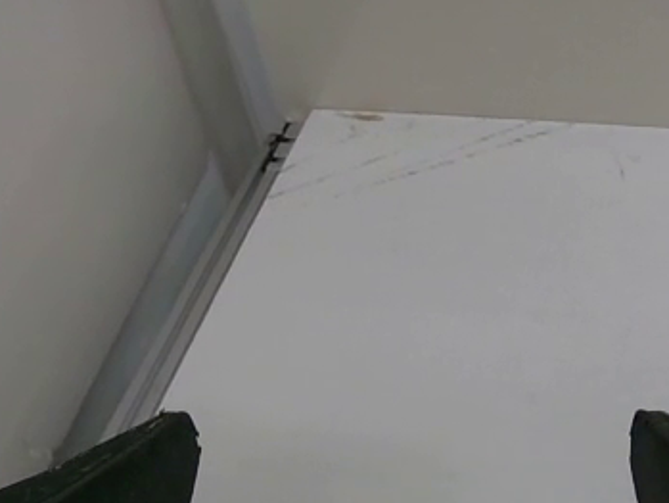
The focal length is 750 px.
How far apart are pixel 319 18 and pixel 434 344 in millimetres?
311

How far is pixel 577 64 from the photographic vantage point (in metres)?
0.616

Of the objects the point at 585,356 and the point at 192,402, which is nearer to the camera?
the point at 585,356

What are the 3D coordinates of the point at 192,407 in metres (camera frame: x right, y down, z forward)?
(-0.095, 0.106, 0.515)

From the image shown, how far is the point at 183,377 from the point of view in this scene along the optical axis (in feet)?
1.760

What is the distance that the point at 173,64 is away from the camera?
734 millimetres

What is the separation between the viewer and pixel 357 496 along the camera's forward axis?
17.43 inches

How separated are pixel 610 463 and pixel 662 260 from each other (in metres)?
0.177

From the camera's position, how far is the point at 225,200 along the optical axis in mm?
818

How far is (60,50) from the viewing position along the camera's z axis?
22.55 inches

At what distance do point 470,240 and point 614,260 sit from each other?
11.0 centimetres

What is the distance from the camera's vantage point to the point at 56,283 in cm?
57.6

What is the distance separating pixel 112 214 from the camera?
0.643 m

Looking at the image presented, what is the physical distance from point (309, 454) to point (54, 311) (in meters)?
0.228

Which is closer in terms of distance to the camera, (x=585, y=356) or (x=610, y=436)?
(x=610, y=436)

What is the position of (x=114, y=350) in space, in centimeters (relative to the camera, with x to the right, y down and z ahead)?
(-18.2, 8.4, 64.8)

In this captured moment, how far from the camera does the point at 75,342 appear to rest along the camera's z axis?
1.972ft

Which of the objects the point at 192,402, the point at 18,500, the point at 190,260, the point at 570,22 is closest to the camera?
the point at 18,500

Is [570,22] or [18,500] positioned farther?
[570,22]

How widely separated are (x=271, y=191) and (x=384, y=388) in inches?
9.23

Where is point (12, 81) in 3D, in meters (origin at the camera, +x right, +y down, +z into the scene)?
(-0.203, -0.106, 0.526)

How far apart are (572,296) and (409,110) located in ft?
0.862

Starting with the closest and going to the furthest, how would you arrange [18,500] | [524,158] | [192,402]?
[18,500] < [192,402] < [524,158]
